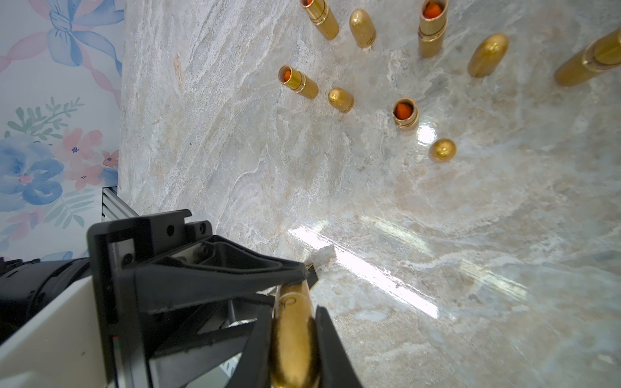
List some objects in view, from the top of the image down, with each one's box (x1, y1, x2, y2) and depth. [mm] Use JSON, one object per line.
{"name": "gold lipstick cap", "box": [350, 9, 376, 48], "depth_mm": 197}
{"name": "gold lipstick cap", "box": [468, 34, 509, 78], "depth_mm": 154}
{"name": "gold lipstick cap", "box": [328, 87, 354, 113], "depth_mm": 213}
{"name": "gold lipstick cap", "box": [392, 98, 419, 129], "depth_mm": 175}
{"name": "gold lipstick cap", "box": [429, 138, 456, 163], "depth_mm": 171}

